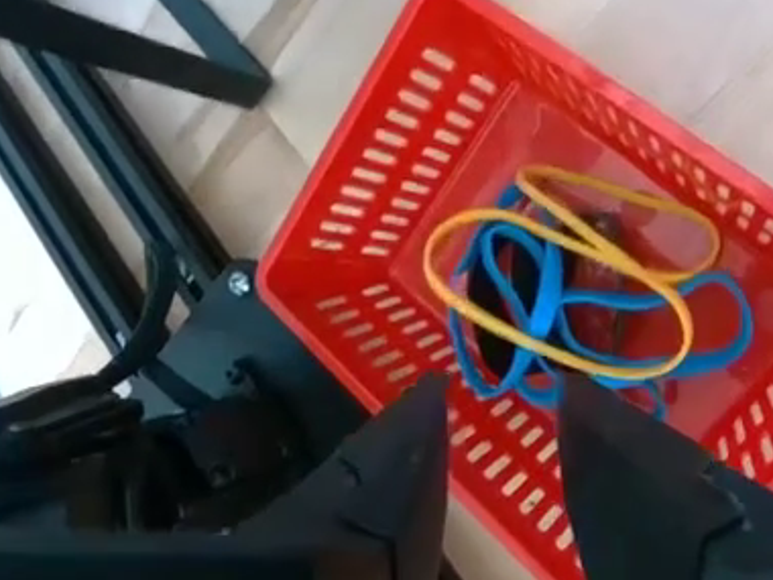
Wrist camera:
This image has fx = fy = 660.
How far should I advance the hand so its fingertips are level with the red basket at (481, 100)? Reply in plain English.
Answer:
Looks like 13.7 cm.
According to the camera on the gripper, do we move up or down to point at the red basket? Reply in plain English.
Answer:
It's up.
